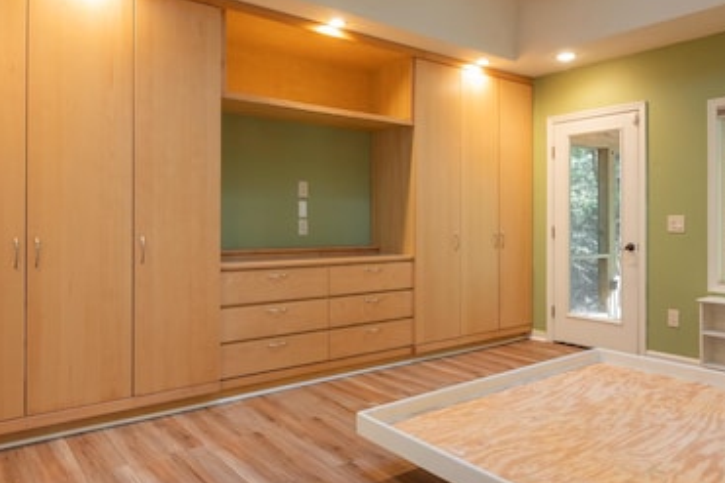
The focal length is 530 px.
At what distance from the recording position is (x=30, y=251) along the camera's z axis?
8.95 ft

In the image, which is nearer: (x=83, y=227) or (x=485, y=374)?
(x=83, y=227)

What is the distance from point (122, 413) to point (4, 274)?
976 mm

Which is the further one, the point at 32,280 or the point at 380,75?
the point at 380,75

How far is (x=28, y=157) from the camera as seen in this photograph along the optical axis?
8.87ft

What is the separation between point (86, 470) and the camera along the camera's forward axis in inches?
98.1

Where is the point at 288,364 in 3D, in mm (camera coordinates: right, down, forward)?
(-487, 821, 3614)

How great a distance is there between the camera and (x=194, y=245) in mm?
3201

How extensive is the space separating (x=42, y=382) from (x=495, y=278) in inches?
136

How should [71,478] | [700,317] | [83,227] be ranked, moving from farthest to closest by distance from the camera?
[700,317], [83,227], [71,478]

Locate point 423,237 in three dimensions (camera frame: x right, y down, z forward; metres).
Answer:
(0.51, -0.04, 4.26)

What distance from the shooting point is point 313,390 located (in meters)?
3.59

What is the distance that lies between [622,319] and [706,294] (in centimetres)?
70

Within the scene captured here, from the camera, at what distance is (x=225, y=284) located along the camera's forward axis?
336 centimetres

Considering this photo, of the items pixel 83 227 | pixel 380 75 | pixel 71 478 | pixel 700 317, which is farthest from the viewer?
pixel 380 75

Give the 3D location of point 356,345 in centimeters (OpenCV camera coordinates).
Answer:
(-3, 76, 395)

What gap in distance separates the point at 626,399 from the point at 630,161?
2371mm

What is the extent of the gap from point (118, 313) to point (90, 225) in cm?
50

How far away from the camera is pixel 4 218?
105 inches

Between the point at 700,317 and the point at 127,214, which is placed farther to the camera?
the point at 700,317

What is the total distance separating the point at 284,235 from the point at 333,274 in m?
0.66

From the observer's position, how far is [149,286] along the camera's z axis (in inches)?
120

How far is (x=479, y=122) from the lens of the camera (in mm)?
4580
